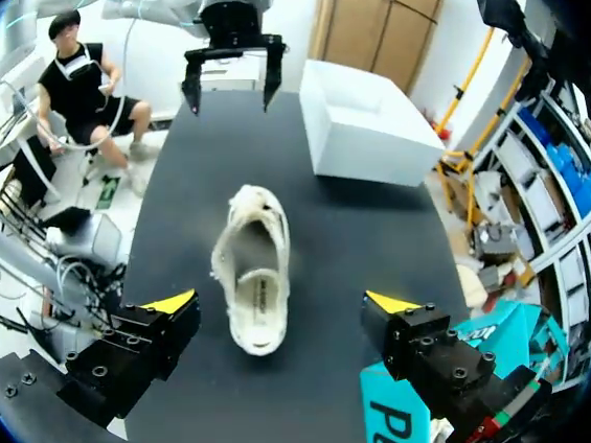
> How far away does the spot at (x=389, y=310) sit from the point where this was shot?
about 8.1 centimeters
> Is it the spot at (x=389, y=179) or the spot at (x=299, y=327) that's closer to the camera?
the spot at (x=299, y=327)
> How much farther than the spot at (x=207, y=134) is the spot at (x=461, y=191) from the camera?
about 120.2 centimeters
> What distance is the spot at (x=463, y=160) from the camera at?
about 162.3 centimeters
